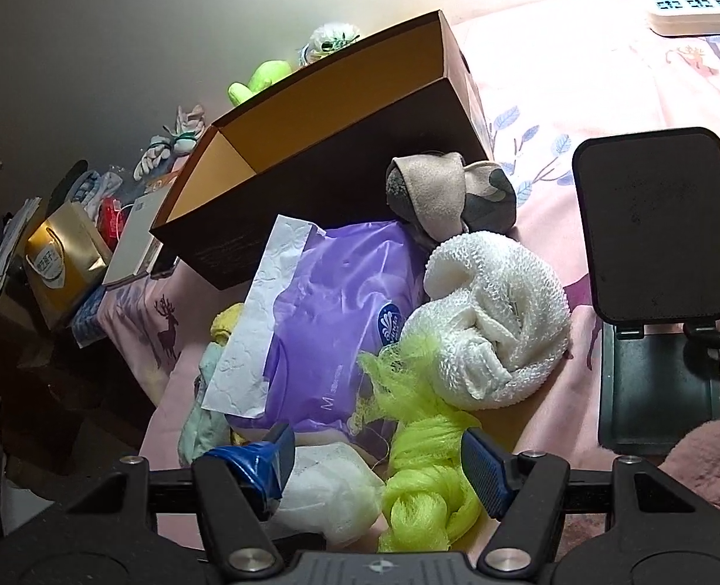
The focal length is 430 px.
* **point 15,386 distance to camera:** 1.700 m
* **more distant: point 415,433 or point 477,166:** Point 477,166
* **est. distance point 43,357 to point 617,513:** 1.410 m
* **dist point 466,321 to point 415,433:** 0.062 m
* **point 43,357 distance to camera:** 1.048 m
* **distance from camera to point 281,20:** 0.700 m
